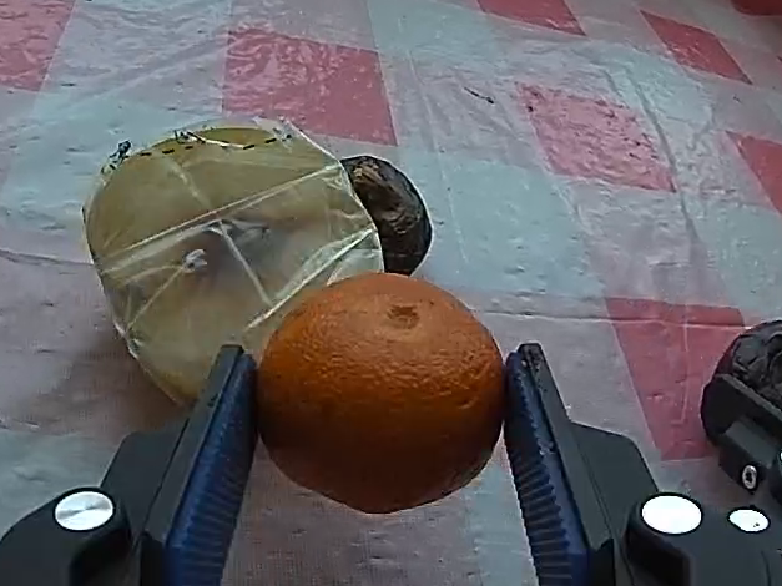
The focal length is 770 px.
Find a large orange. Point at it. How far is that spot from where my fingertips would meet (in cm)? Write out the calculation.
Where the fingertips would meet: pixel (384, 380), depth ≈ 13.1 cm
Large orange: pixel (378, 378), depth ≈ 10.9 cm
Ahead = object depth - fingertip depth = 10.9 - 13.1 = -2.2 cm
Right of the fingertips ≈ -0.1 cm
Down from the fingertips ≈ -0.6 cm
Distance = √(ahead² + right² + down²) = √((-2.2)² + (-0.1)² + (-0.6)²) = 2.3 cm
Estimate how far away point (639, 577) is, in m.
0.069
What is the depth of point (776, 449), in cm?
14.9
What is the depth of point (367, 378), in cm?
10.9
